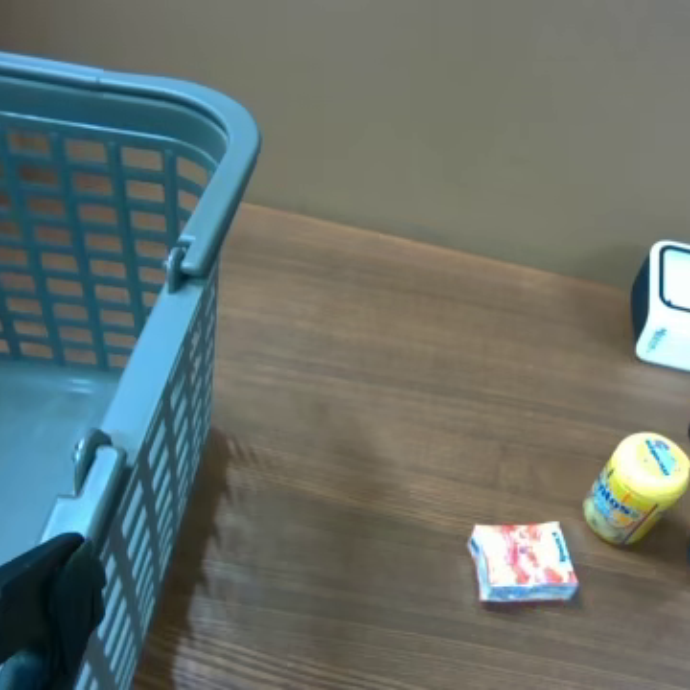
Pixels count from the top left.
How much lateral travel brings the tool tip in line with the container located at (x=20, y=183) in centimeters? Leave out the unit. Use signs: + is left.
25.6
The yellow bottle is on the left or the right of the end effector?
right
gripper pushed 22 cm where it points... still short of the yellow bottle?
Yes.
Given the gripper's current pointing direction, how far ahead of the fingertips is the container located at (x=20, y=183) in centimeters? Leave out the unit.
33.7
